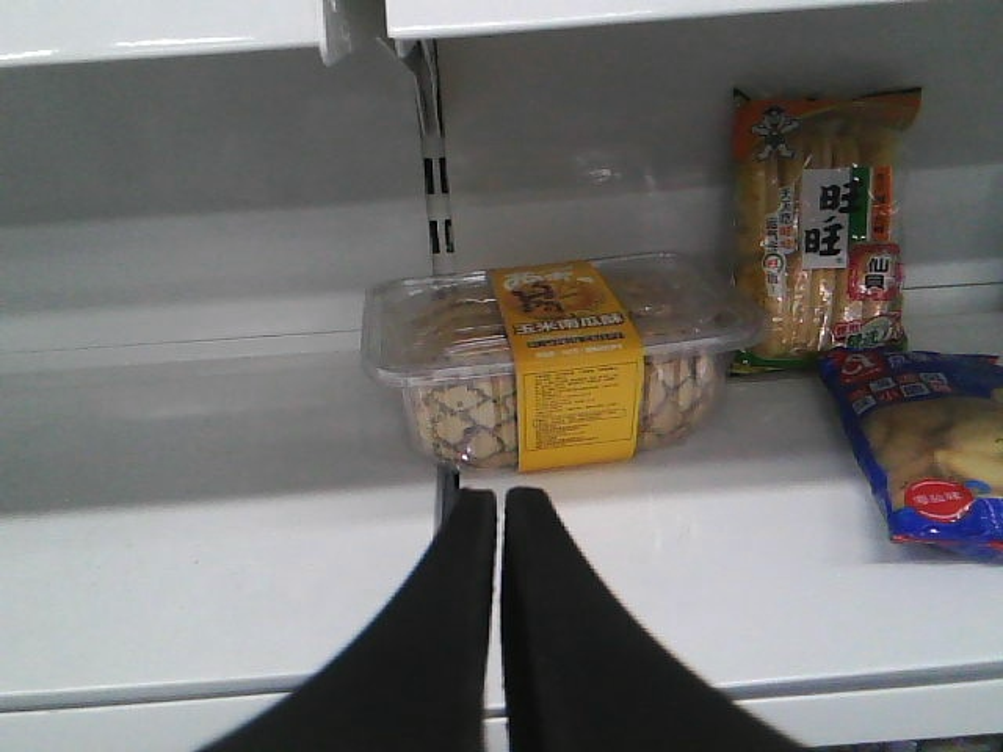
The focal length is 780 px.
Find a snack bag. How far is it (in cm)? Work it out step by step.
Location: (817, 212)
Edge pixels: (826, 100), (828, 349)
Size in the image = √((828 - 826)² + (349 - 100)²) = 249 px
Physical size ≈ 19.2 cm
Distance = focal length × physical size / size in the image = 780 × 19.2 / 249 = 60.1 cm
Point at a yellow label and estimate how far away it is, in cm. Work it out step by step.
Location: (575, 343)
Edge pixels: (515, 371), (642, 351)
Size in the image = √((642 - 515)² + (371 - 351)²) = 129 px
Physical size ≈ 7.8 cm
Distance = focal length × physical size / size in the image = 780 × 7.8 / 129 = 47.2 cm
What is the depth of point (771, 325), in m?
0.610
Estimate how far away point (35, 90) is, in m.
0.591
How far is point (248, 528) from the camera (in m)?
0.451
